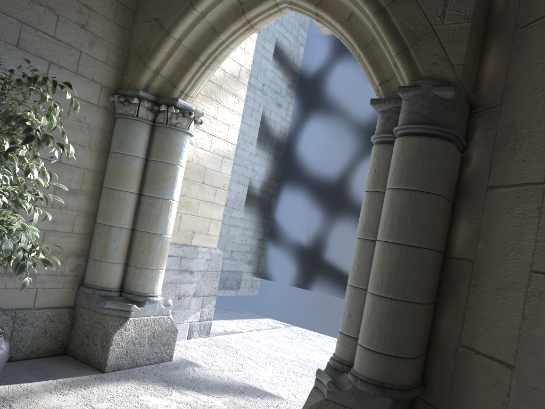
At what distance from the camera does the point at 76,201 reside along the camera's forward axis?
2934 mm

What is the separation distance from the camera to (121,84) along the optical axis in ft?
10.1

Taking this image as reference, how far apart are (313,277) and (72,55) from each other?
8.55ft

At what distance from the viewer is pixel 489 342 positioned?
1.81 m

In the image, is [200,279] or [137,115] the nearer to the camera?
[137,115]

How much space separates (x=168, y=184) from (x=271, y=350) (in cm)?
187

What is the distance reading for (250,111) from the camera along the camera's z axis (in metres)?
7.49

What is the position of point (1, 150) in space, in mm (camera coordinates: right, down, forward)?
(-1179, -331, 2054)

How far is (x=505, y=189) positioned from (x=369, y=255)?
0.65 metres

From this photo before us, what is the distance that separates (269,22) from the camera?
2869 millimetres

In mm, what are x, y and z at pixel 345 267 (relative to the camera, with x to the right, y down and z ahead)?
(636, 355, 4124)

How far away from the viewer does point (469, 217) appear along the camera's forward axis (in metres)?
2.08

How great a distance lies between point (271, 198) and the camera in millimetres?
4601

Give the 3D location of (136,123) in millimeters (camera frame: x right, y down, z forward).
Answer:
(-862, -654, 2990)

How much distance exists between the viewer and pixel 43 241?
279 cm

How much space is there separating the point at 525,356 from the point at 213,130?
2.93 m

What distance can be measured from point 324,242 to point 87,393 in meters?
2.40

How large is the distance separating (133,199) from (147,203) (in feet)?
0.29

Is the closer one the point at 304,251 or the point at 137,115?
the point at 137,115

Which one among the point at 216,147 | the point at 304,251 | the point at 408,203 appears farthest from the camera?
the point at 304,251

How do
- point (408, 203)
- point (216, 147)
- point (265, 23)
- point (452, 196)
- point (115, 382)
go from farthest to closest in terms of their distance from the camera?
point (216, 147), point (265, 23), point (115, 382), point (452, 196), point (408, 203)

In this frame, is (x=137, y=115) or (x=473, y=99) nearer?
(x=473, y=99)

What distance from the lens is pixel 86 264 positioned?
3.06 m
